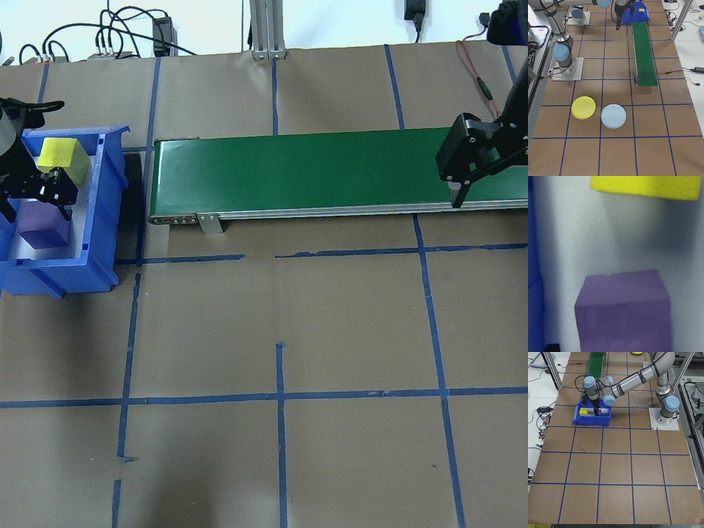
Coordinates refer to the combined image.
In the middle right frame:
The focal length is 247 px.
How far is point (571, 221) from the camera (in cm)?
19.5
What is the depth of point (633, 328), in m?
0.150
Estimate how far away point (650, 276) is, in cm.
19.0
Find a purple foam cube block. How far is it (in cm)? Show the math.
Position in the image: (625, 334)
Opposite edges: (578, 333), (671, 325)
Apparent size = √((671 - 578)² + (333 - 325)²) = 93 px
Real size ≈ 5.7 cm
Distance = focal length × real size / apparent size = 247 × 5.7 / 93 = 15.1 cm
